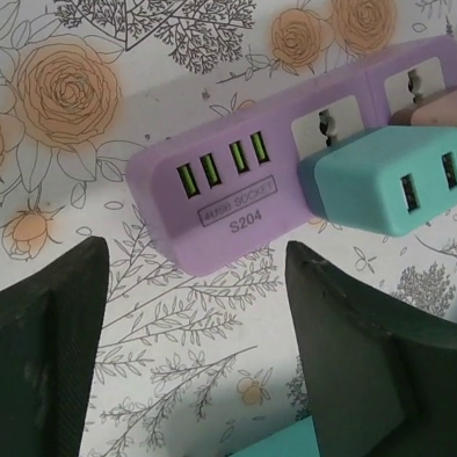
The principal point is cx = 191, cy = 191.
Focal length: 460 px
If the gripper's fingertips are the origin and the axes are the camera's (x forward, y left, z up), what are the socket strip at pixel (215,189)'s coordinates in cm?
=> [1.9, -0.7, 1.9]
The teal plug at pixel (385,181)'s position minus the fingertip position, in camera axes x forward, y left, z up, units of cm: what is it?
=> [-0.9, -5.9, 2.2]
